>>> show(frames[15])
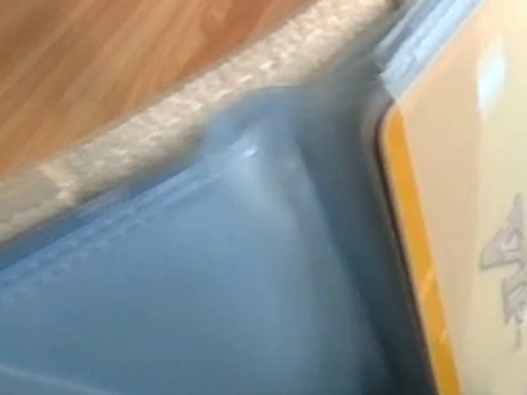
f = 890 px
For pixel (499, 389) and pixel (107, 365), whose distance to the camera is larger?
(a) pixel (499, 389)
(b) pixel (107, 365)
(a) pixel (499, 389)
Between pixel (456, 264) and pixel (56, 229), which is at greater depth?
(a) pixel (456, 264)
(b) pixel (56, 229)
(a) pixel (456, 264)
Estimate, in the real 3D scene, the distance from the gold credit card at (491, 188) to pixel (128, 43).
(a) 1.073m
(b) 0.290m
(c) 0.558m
(b) 0.290m
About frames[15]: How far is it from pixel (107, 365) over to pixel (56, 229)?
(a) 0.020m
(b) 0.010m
(a) 0.020m
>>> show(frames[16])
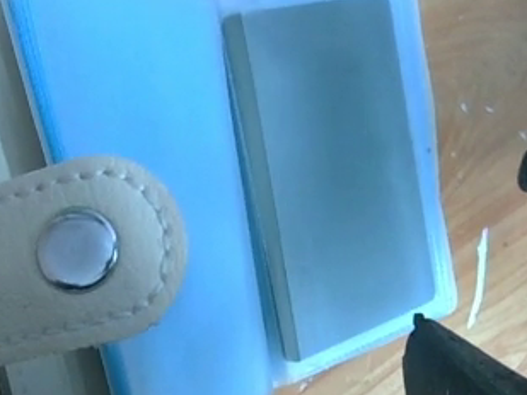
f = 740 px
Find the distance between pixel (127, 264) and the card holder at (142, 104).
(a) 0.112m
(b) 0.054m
(b) 0.054m
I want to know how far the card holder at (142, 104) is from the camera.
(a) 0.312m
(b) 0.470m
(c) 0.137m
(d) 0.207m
(c) 0.137m
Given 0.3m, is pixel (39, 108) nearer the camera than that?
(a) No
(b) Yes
(b) Yes
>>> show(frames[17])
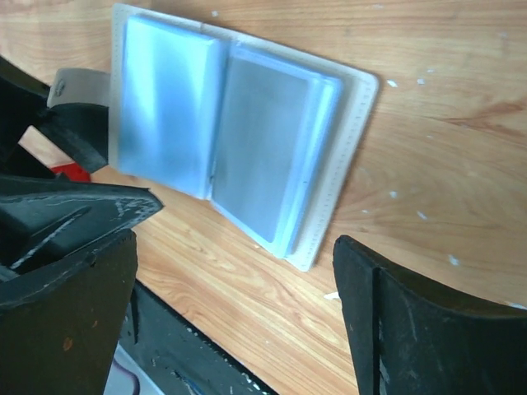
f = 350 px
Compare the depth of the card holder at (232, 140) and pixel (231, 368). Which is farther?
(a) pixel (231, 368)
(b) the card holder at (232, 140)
(a) pixel (231, 368)
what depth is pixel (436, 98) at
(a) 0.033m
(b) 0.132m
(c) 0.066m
(b) 0.132m
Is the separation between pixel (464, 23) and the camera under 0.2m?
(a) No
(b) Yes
(b) Yes
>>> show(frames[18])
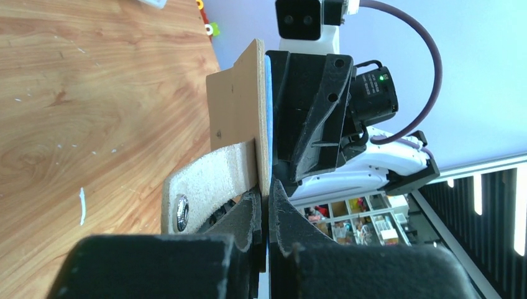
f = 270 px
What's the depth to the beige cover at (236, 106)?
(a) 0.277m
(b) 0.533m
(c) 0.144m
(c) 0.144m
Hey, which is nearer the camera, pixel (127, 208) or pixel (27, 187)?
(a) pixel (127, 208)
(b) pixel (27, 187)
(b) pixel (27, 187)
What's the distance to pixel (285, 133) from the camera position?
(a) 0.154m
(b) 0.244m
(b) 0.244m
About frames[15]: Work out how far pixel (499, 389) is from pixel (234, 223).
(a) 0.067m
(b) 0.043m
(a) 0.067m
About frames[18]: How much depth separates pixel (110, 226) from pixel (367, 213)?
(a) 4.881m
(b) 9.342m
(a) 4.881m
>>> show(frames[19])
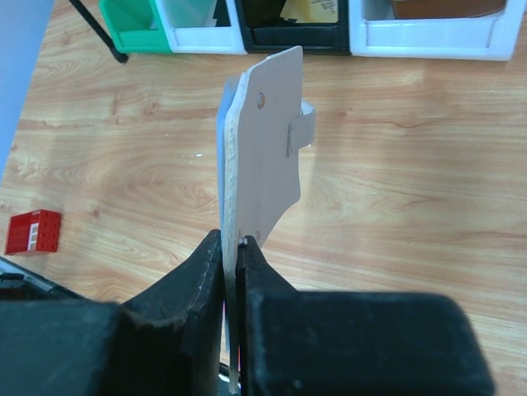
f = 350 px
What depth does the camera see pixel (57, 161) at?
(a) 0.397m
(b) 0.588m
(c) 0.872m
(b) 0.588m
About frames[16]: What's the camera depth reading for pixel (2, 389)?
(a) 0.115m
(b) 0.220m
(a) 0.115m
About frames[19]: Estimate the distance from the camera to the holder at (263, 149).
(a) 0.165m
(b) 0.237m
(a) 0.165m
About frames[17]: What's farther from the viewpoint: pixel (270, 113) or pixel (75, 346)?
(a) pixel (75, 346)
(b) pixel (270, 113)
(b) pixel (270, 113)
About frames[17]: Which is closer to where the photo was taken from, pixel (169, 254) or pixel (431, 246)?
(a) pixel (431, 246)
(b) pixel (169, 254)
(a) pixel (431, 246)
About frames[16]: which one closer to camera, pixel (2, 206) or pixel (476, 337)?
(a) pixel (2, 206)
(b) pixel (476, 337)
(a) pixel (2, 206)
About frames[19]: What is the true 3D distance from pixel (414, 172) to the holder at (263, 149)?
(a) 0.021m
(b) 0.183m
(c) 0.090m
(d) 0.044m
(b) 0.183m
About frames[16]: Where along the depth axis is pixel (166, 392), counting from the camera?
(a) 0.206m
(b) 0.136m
(b) 0.136m
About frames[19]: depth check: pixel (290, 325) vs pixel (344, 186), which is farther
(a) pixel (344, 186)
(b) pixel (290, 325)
(a) pixel (344, 186)
